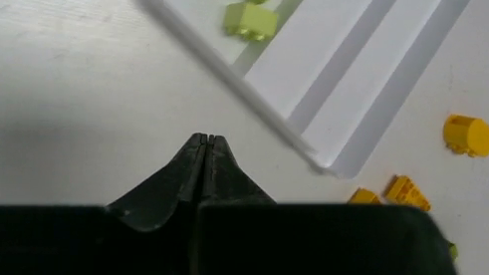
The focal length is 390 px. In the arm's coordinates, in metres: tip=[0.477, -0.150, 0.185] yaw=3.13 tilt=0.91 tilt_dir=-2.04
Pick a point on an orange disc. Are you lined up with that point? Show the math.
Orange disc: pixel (467, 135)
Going straight down, the gripper lands at: (107, 103)
Offset right in the picture ≈ 0.411 m
Offset up in the picture ≈ -0.056 m
Picture right, in the arm's axes = (cos(yaw), sin(yaw)) = (cos(3.13), sin(3.13)) = (-1.000, 0.012)
Picture up, in the arm's axes = (-sin(yaw), cos(yaw)) = (-0.012, -1.000)
Move = offset right * picture right + offset up * picture up = 0.411 * (-1.000, 0.012) + (-0.056) * (-0.012, -1.000) = (-0.410, 0.061) m
Target = tip + move = (0.477, -0.150) + (-0.410, 0.061) = (0.067, -0.089) m
Distance to move = sqrt((-0.410)^2 + 0.061^2) = 0.415 m
Lined up (within 0.02 m)? 0.415 >= 0.02, so no
